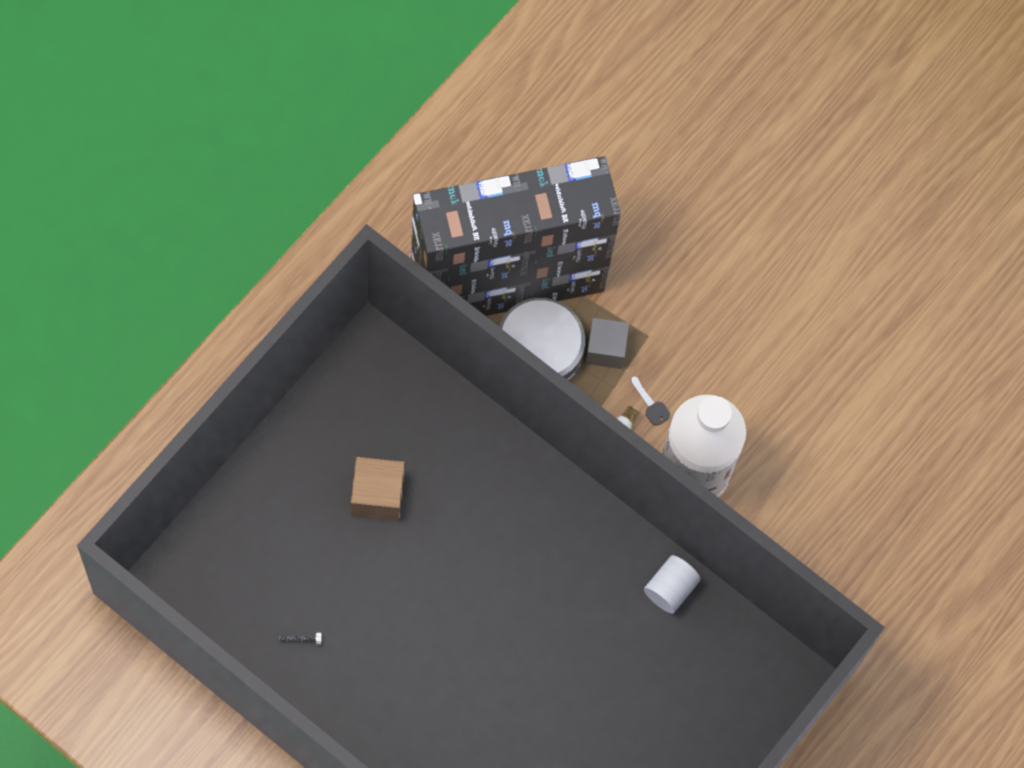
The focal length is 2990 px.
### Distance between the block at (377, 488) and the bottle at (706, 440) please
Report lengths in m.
0.32 meters.

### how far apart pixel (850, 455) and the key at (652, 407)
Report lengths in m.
0.20 meters.

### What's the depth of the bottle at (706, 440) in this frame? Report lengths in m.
2.72 meters.

